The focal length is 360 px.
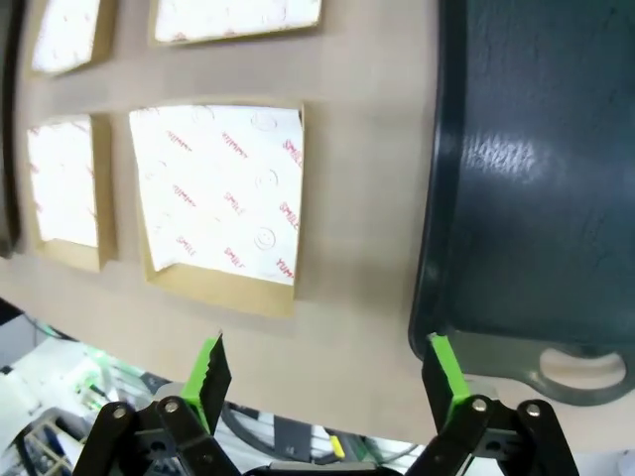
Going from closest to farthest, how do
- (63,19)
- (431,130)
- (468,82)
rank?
(468,82), (431,130), (63,19)

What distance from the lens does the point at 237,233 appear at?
0.270 meters

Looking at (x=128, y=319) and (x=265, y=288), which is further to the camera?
(x=128, y=319)

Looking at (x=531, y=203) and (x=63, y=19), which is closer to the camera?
(x=531, y=203)

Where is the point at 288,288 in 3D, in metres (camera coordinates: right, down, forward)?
(-0.022, 0.032, 0.268)

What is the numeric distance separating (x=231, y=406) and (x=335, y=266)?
39.1 centimetres

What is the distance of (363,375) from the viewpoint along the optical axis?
0.276m

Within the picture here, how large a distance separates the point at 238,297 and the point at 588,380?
282mm

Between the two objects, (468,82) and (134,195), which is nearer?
(468,82)

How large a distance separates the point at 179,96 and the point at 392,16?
6.64 inches

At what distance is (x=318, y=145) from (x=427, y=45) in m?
0.098

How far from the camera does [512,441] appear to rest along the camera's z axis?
89 mm

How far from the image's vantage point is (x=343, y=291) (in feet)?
0.849

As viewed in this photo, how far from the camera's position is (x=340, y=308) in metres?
0.264

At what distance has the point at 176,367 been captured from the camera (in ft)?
1.101

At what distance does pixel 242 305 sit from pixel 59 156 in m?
0.259

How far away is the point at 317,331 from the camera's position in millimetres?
275

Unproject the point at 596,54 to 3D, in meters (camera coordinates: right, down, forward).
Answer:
(0.178, -0.123, 0.156)

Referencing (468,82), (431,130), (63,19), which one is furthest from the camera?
(63,19)

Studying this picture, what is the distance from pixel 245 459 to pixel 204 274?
1.533 feet

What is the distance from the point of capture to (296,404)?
0.304 meters

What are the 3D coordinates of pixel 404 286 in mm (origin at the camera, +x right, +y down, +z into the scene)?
(60, 28, 245)

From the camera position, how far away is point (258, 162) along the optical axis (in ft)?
0.809
